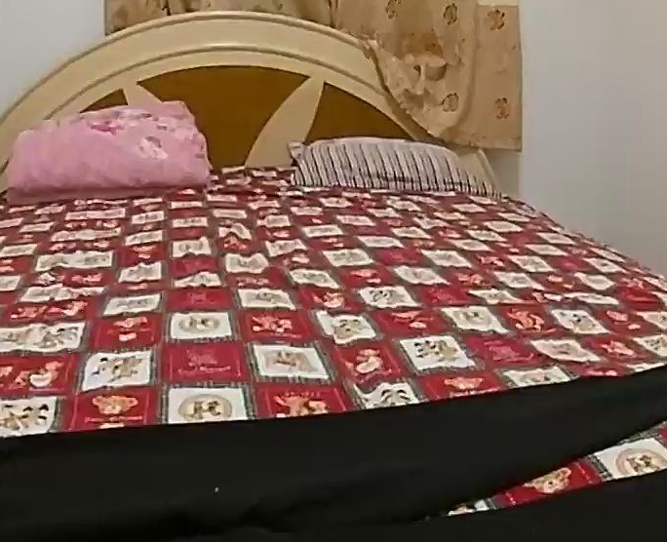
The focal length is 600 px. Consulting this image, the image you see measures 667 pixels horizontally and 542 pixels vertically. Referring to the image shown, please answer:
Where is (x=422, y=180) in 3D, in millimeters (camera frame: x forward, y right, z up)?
(1794, 276, 275)

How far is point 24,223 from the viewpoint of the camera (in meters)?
1.30

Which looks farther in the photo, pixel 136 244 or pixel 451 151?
pixel 451 151

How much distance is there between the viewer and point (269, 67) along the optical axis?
6.388 ft

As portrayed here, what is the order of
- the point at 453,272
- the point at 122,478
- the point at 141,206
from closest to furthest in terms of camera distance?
1. the point at 122,478
2. the point at 453,272
3. the point at 141,206

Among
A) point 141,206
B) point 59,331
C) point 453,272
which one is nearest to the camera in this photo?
point 59,331

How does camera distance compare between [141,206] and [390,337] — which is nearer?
[390,337]

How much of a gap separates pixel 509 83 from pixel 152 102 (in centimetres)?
129.3

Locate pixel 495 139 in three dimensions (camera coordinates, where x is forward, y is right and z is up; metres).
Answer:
(2.167, 0.624, 0.500)

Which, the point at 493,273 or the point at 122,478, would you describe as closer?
the point at 122,478

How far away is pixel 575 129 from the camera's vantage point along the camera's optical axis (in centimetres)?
228.5

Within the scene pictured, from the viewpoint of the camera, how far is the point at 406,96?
205.0 centimetres

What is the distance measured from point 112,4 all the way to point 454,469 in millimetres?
1896

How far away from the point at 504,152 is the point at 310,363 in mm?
1822

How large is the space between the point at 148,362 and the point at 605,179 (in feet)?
7.52

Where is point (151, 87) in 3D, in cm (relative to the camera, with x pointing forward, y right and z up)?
(187.0, -57.1, 63.0)

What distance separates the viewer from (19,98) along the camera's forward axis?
1.78 meters

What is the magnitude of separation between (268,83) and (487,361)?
4.988 feet

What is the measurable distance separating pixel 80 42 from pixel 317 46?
80.3 centimetres

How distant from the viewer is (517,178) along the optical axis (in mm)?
2285

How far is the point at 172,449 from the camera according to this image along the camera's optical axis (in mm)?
459

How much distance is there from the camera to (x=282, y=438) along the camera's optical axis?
1.603 feet

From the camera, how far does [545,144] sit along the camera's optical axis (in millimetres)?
2272
